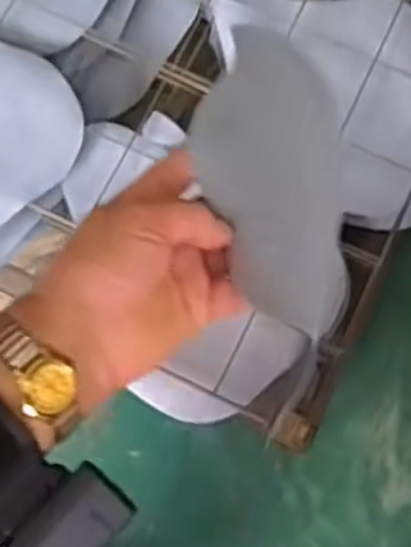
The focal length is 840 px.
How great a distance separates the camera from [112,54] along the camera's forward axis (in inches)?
37.58

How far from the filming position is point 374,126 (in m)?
0.910

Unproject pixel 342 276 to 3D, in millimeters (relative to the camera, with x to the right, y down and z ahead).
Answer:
(141, 2, 861)

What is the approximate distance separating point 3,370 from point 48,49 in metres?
0.655

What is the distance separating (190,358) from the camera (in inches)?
32.60

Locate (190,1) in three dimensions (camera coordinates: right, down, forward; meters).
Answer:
(-0.019, -0.323, 0.970)

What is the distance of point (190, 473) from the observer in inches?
41.92

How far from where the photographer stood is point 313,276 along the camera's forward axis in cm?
84.8

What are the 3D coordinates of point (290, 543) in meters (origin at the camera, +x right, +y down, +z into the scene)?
(0.101, 0.313, 1.033)

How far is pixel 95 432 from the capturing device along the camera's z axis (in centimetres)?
106.2

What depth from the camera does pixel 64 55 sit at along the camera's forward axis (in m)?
0.934

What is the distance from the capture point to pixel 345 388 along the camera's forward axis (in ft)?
3.368

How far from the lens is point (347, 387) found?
3.367ft

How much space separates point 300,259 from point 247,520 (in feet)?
1.186
